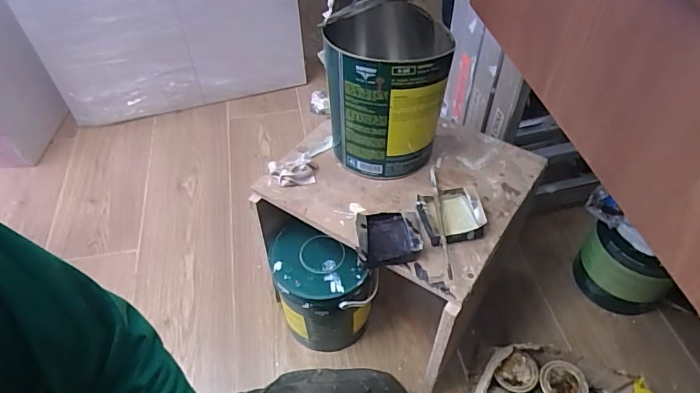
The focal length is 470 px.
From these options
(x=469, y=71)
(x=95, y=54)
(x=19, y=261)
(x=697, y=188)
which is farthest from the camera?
(x=95, y=54)

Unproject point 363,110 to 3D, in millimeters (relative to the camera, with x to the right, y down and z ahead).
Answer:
(18, -115, 634)

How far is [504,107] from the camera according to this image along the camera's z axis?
30.61 inches

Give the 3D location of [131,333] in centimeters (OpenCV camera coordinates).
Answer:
(-18.1, 11.3, 39.2)

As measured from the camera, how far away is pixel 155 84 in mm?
1183

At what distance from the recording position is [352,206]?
68.2 centimetres

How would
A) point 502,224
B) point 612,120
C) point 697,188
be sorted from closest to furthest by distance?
point 697,188, point 612,120, point 502,224

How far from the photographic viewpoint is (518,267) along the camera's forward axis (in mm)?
929

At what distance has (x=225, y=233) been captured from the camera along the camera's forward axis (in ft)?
3.39

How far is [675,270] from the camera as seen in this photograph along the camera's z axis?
30.4cm

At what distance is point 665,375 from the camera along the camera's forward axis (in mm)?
839

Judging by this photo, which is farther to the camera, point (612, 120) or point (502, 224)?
point (502, 224)

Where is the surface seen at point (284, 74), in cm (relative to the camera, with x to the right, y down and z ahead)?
(-17.8, -33.0, 128.3)

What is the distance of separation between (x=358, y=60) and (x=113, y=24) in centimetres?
75.1

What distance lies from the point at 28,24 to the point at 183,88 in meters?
0.34

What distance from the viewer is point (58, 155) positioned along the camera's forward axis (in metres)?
1.16

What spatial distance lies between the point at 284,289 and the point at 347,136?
0.840 feet

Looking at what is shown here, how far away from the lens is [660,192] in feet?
0.99

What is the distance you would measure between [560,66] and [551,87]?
20mm

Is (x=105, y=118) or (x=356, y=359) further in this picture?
(x=105, y=118)

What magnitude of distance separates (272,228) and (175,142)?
1.842 feet

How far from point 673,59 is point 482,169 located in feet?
1.48
